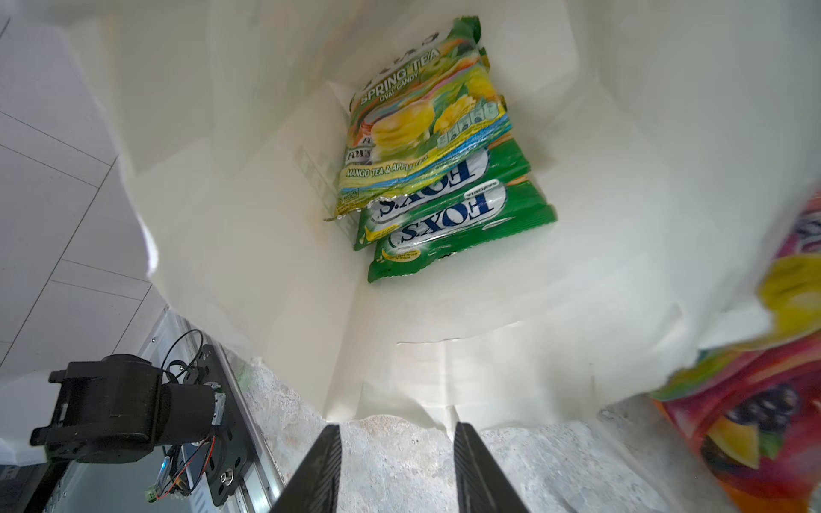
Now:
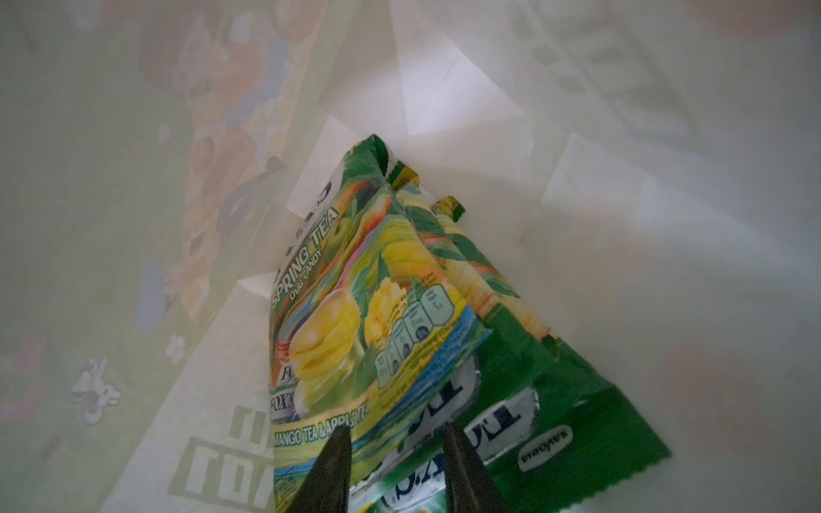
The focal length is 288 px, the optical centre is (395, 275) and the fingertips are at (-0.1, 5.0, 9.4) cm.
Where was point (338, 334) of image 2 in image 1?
[413, 126]
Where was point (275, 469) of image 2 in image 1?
[343, 188]
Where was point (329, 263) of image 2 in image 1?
[422, 82]
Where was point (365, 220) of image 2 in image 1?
[460, 62]
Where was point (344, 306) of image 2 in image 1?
[424, 111]
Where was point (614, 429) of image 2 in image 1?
[530, 219]
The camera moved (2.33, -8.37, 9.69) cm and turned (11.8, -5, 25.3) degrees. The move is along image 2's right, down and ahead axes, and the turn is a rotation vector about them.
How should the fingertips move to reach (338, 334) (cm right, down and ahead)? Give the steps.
In image 1: (413, 126)
Lens distortion: small, but non-square pixels can throw off triangulation
Depth ≈ 13.0 cm
Right of the camera ≈ -2.5 cm
Down from the camera ≈ 2.5 cm
Offset = (right, down, depth) - fingertips = (-2.5, 2.5, 13.0) - (-0.1, 5.0, 9.4) = (-2.4, -2.5, 3.6) cm
Between the fingers? no
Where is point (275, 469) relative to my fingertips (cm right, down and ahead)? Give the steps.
In image 1: (343, 188)
Lens distortion: small, but non-square pixels can throw off triangulation
Depth ≈ 13.5 cm
Right of the camera ≈ -5.6 cm
Down from the camera ≈ 8.5 cm
Offset = (right, down, depth) - fingertips = (-5.6, 8.5, 13.5) - (-0.1, 5.0, 9.4) = (-5.5, 3.5, 4.1) cm
Between the fingers? no
